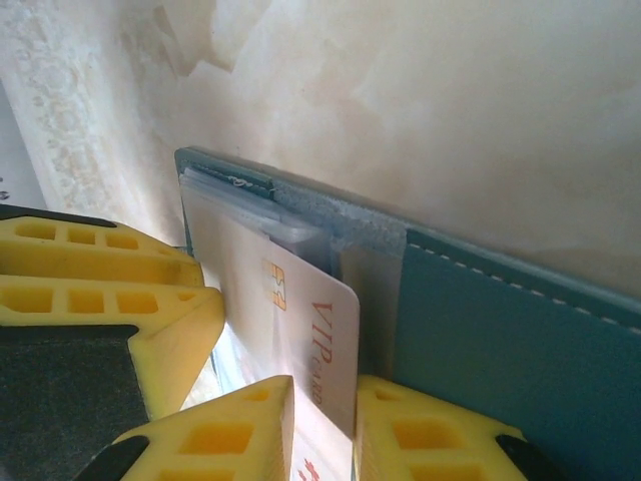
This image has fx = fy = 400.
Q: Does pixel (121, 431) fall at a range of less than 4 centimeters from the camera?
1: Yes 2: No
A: 2
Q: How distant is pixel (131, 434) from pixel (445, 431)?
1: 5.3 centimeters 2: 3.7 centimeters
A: 1
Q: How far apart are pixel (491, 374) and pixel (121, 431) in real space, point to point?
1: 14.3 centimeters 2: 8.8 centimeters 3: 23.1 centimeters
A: 2
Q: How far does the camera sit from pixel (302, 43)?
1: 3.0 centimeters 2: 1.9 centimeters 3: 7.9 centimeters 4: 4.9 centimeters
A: 3
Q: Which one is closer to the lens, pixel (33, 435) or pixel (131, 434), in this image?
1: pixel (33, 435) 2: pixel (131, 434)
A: 2
